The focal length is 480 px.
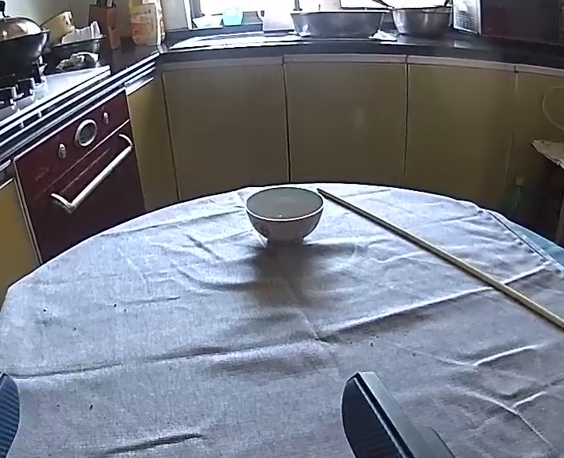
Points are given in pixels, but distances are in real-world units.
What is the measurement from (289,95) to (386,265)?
3.584ft

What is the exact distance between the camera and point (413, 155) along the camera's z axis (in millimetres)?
1672

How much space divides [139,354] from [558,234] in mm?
1127

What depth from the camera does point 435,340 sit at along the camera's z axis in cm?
51.1

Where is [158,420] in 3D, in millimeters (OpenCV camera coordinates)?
(-110, 179, 415)

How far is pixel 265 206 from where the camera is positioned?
2.365 feet

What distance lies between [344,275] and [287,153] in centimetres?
111.7

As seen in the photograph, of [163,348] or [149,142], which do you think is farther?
[149,142]

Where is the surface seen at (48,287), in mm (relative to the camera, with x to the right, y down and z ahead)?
(-319, 81, 604)

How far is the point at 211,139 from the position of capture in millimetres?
1689

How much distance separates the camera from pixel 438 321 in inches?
21.29

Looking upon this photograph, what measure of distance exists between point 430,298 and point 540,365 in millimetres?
167

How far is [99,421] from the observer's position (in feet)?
1.34

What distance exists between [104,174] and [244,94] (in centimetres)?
72.6

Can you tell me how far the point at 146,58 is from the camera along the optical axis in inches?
56.97

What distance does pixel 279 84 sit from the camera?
5.249ft

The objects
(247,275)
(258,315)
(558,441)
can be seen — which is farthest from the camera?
(247,275)

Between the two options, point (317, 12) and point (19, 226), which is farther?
point (317, 12)

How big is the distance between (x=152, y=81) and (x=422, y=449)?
1574 mm

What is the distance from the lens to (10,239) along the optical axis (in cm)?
72.2

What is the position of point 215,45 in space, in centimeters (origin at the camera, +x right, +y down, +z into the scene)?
(-21.5, -64.9, 160.8)

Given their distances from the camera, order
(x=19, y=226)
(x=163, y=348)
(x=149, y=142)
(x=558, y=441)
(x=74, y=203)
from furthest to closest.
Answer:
(x=149, y=142), (x=74, y=203), (x=19, y=226), (x=163, y=348), (x=558, y=441)

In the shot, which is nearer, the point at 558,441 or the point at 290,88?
the point at 558,441
